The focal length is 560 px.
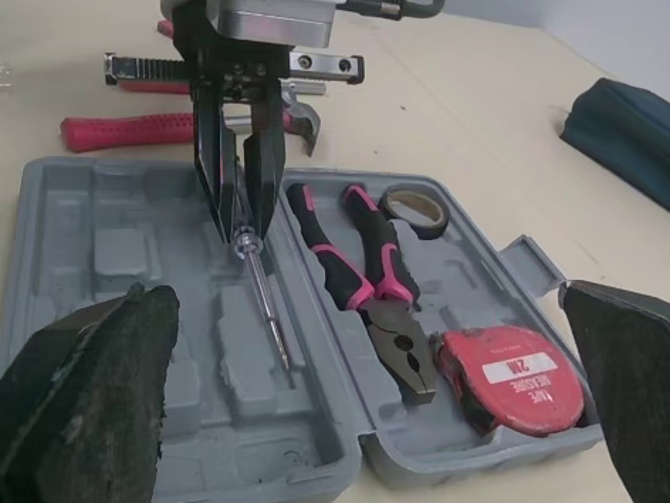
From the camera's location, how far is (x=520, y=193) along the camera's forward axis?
45.6 centimetres

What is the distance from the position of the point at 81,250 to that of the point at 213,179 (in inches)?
2.96

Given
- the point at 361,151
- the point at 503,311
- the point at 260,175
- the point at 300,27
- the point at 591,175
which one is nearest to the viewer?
the point at 300,27

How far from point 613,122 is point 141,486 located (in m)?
0.563

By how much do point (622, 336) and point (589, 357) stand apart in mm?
13

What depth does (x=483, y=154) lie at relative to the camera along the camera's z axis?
497 mm

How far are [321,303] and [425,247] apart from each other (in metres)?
0.097

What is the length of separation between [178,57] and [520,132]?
13.20 inches

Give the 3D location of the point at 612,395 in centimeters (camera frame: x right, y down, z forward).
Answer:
(4.2, 2.2, 8.4)

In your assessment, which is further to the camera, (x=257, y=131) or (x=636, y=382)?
(x=257, y=131)

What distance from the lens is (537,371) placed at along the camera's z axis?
0.843ft

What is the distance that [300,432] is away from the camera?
214 millimetres

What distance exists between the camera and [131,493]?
7.4 cm

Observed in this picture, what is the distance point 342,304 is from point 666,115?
44.9 centimetres

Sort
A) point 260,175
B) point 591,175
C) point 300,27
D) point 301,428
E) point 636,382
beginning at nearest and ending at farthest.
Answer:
point 636,382
point 300,27
point 301,428
point 260,175
point 591,175

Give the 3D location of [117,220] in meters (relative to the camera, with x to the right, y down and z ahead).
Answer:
(-0.110, -0.015, 0.282)

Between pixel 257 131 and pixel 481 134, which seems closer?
pixel 257 131

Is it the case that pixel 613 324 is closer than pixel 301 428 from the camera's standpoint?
Yes

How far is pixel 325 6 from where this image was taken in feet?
0.599

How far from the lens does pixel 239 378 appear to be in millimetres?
222

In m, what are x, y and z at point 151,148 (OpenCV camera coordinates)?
(-0.118, -0.066, 0.360)

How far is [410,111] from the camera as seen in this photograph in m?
0.525

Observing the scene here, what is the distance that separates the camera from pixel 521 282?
317 millimetres
